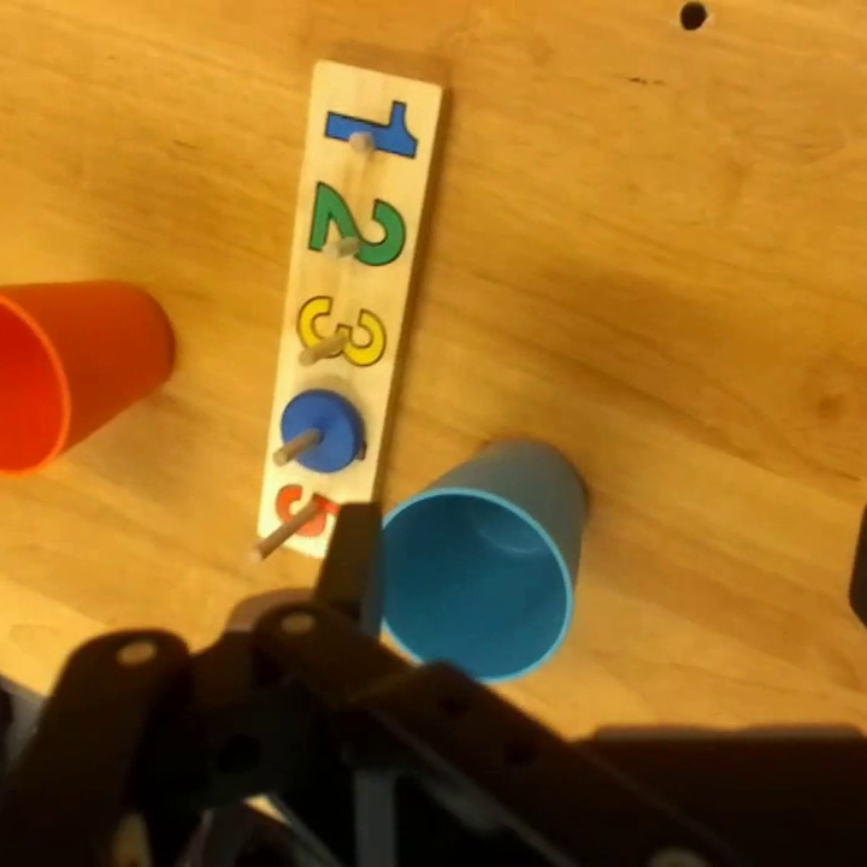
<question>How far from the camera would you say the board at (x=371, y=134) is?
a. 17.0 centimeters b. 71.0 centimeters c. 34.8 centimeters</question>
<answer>c</answer>
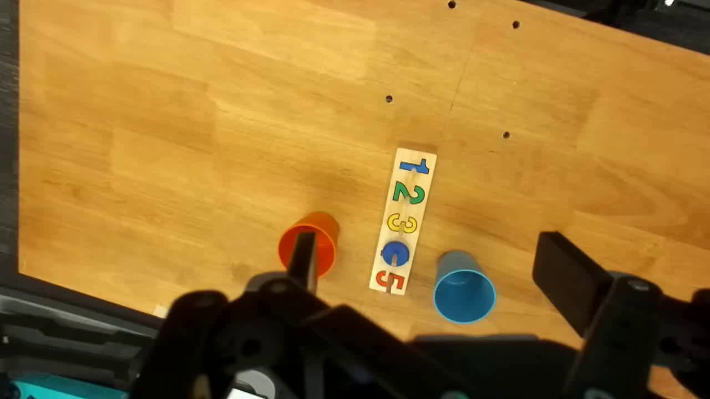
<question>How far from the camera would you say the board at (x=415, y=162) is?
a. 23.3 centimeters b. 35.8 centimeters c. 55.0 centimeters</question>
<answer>c</answer>
